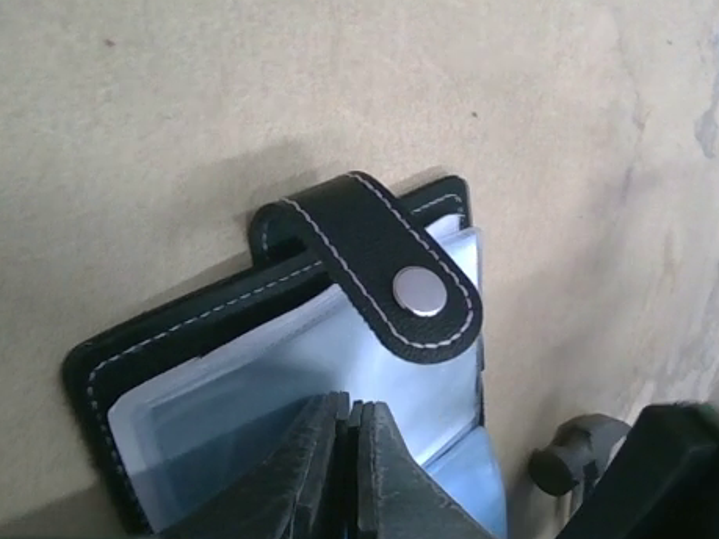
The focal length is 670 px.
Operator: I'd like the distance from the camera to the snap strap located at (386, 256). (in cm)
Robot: 11.5
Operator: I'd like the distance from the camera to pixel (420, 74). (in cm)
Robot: 15.9
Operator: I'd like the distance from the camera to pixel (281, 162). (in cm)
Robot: 13.5
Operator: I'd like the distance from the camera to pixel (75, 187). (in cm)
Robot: 10.7
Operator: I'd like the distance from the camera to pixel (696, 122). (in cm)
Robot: 29.1
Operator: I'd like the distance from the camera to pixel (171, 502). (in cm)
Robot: 12.4
